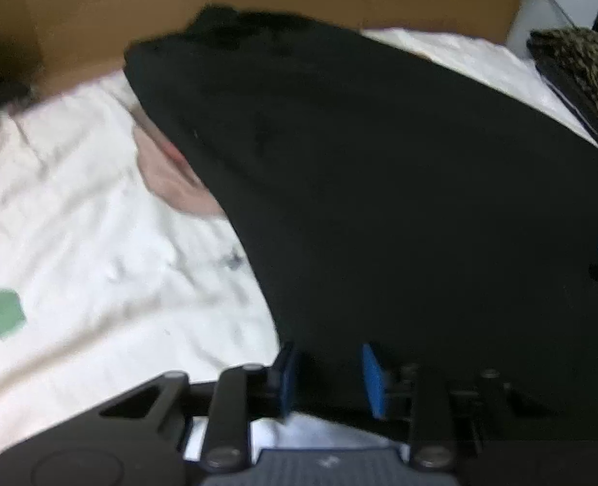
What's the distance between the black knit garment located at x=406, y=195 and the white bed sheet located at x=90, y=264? about 22.3 cm
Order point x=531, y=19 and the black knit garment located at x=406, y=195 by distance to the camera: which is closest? the black knit garment located at x=406, y=195
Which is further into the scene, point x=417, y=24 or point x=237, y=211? point x=417, y=24
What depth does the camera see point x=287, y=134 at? about 25.9 cm
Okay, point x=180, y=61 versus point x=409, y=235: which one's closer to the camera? point x=409, y=235
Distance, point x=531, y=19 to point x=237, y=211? about 54.5 cm
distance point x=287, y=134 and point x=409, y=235 about 11.7 cm
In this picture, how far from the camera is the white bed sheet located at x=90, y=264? about 21.9 cm
